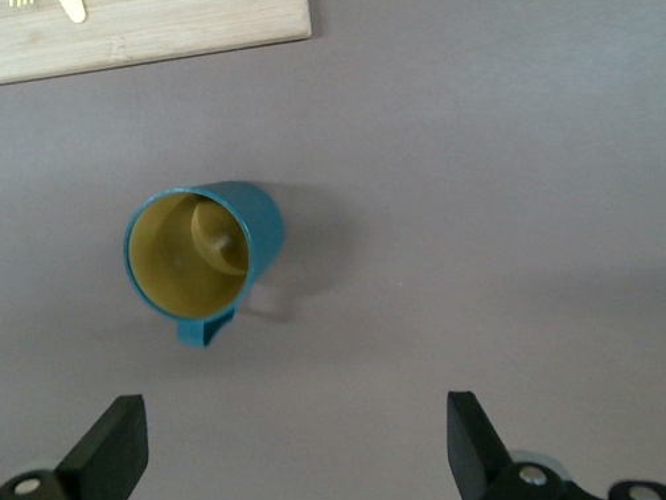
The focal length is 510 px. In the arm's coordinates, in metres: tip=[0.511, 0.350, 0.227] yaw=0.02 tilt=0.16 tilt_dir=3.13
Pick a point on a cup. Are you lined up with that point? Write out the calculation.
Cup: at (206, 250)
Going straight down, the gripper lands at: (360, 261)
Offset right in the picture: about -0.116 m
Offset up in the picture: about 0.008 m
Picture right, in the arm's axes = (cos(yaw), sin(yaw)) = (cos(0.02), sin(0.02)) = (1.000, 0.020)
Picture up, in the arm's axes = (-sin(yaw), cos(yaw)) = (-0.020, 1.000)
Move = offset right * picture right + offset up * picture up = -0.116 * (1.000, 0.020) + 0.008 * (-0.020, 1.000) = (-0.116, 0.006) m
Goal = tip + move = (0.511, 0.350) + (-0.116, 0.006) = (0.395, 0.356) m
Length of the move = sqrt((-0.116)^2 + 0.006^2) = 0.116 m
Lined up (within 0.02 m)? 0.116 >= 0.02, so no
